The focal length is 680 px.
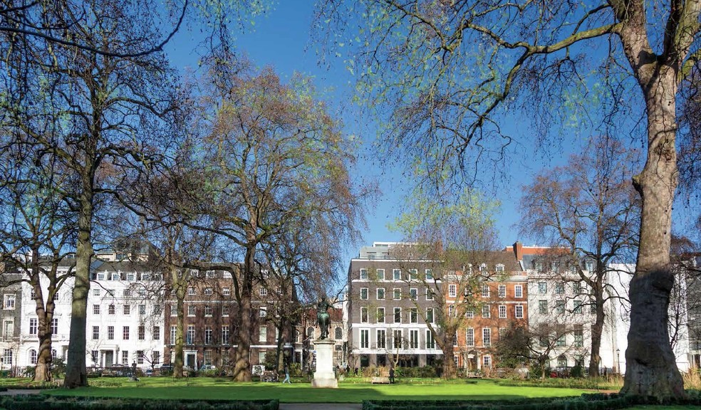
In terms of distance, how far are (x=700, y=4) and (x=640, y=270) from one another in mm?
4518

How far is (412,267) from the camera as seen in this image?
5081cm

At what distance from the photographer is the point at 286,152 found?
105 ft

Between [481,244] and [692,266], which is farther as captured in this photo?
[481,244]

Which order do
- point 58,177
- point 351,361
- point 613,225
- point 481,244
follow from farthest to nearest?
point 351,361 > point 481,244 > point 613,225 > point 58,177

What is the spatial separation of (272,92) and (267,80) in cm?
66

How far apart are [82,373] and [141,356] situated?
55.1m

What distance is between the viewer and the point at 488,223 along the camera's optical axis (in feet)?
149

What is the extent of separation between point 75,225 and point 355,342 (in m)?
56.6

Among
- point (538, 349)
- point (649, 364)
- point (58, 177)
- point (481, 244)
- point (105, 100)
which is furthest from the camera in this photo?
point (538, 349)

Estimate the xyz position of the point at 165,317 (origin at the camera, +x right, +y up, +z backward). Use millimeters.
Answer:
(-19091, -11587, -70625)

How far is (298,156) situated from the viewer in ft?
105

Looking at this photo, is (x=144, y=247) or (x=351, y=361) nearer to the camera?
(x=144, y=247)

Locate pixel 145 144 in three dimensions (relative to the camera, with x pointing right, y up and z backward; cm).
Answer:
(-404, 119, -1348)

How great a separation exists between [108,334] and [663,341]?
236ft

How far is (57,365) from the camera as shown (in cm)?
5028

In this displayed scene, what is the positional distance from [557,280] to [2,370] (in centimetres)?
4374

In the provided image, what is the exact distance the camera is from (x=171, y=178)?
1518 centimetres

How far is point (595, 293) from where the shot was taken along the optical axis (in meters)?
37.0

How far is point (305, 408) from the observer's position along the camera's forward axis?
57.9 ft

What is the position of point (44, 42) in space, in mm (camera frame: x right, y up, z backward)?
(-3880, 2064, -8672)

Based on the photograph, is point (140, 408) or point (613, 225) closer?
point (140, 408)

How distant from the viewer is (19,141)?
31.8 ft
